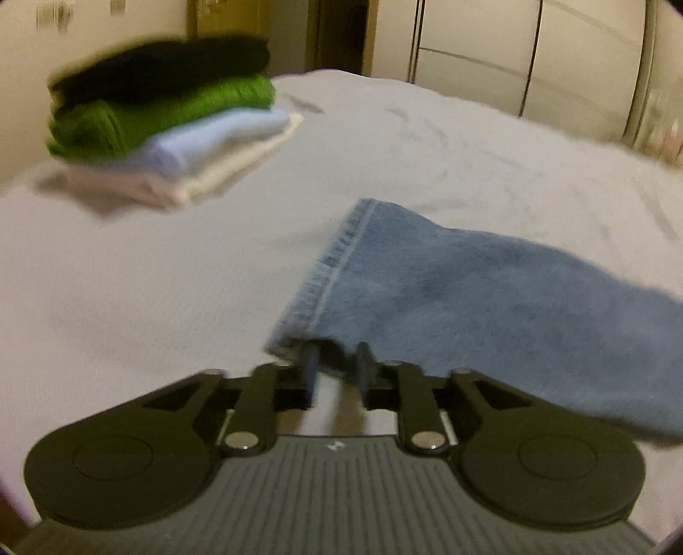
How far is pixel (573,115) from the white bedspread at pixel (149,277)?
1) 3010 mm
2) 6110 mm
1
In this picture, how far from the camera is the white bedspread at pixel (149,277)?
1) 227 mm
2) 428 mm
1
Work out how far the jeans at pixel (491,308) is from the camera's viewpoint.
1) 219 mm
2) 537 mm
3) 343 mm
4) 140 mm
1
